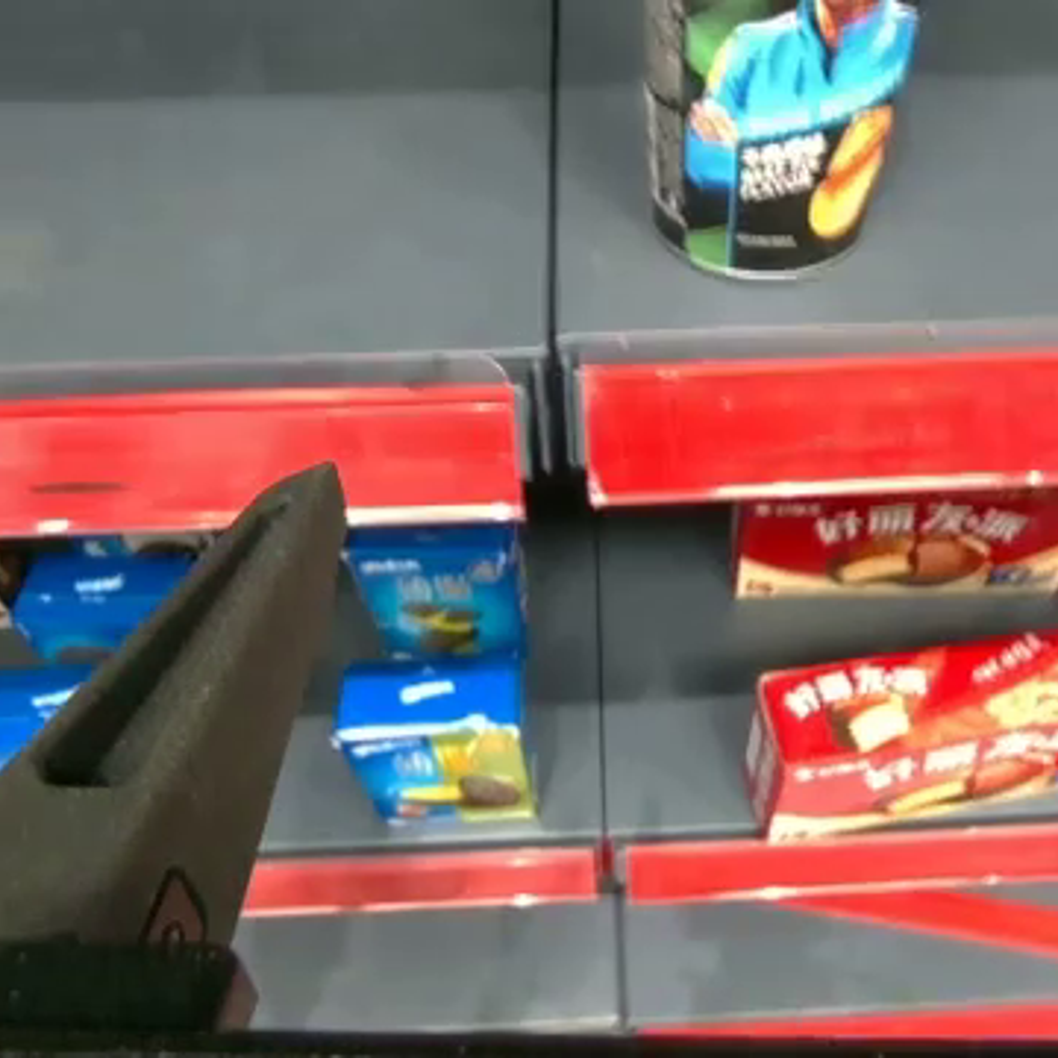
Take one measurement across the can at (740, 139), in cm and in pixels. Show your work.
Physical size ≈ 6.8 cm
Endpoints: (648, 139), (889, 139)
Size in the image = 889 − 648 = 241 px
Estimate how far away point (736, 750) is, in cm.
61.3
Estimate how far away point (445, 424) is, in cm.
27.1
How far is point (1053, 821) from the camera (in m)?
0.588
